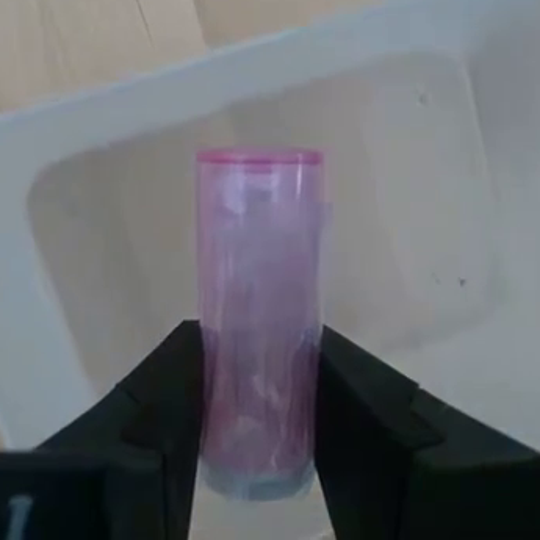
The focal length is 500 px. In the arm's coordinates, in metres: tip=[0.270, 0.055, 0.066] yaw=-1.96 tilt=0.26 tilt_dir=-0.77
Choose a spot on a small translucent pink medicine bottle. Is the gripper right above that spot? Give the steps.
Small translucent pink medicine bottle: pixel (255, 274)
Going straight down, the gripper lands at: (256, 343)
Offset right in the picture ≈ -0.004 m
Offset up in the picture ≈ 0.019 m
Picture right, in the arm's axes = (cos(yaw), sin(yaw)) = (cos(-1.96), sin(-1.96)) = (-0.379, -0.925)
Picture up, in the arm's axes = (-sin(yaw), cos(yaw)) = (0.925, -0.379)
Move = offset right × picture right + offset up × picture up = -0.004 × (-0.379, -0.925) + 0.019 × (0.925, -0.379) = (0.019, -0.004) m
Target = tip + move = (0.270, 0.055) + (0.019, -0.004) = (0.289, 0.051) m
Distance to move = √(0.019² + (-0.004)²) = 0.019 m
Lined up (within 0.02 m)? 0.019 < 0.02, so yes
